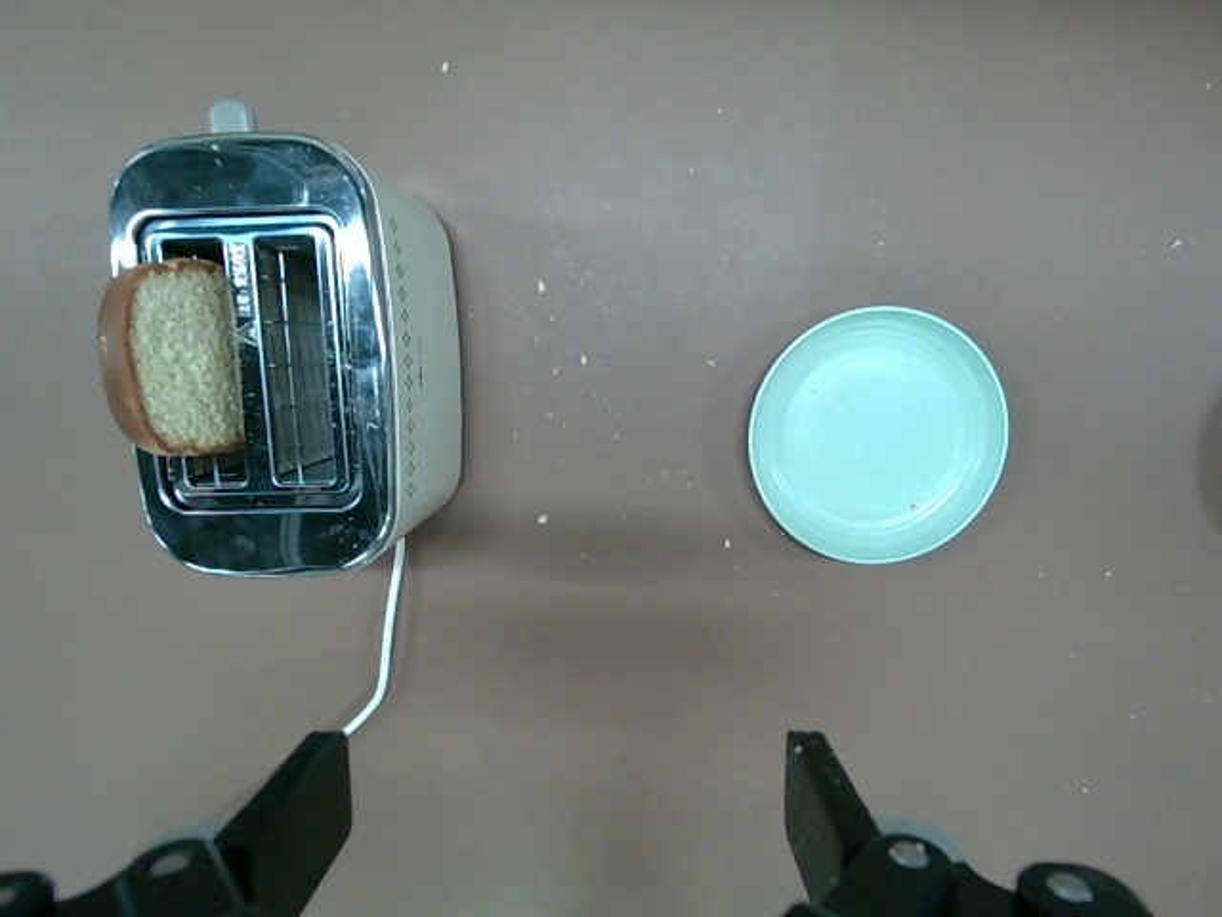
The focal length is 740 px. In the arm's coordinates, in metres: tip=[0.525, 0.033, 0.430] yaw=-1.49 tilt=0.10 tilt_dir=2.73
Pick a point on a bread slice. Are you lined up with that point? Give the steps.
Bread slice: at (167, 333)
Spot straight below the gripper: (629, 448)
Gap right in the picture: about -0.231 m
Gap up in the picture: about 0.096 m
Picture right, in the arm's axes = (cos(yaw), sin(yaw)) = (cos(-1.49), sin(-1.49)) = (0.081, -0.997)
Picture up, in the arm's axes = (-sin(yaw), cos(yaw)) = (0.997, 0.081)
Move = gap right * picture right + gap up * picture up = -0.231 * (0.081, -0.997) + 0.096 * (0.997, 0.081) = (0.077, 0.238) m
Target = tip + move = (0.525, 0.033) + (0.077, 0.238) = (0.602, 0.271) m
Distance to move = sqrt(0.077^2 + 0.238^2) = 0.250 m
Lined up (within 0.02 m)? 0.250 >= 0.02, so no
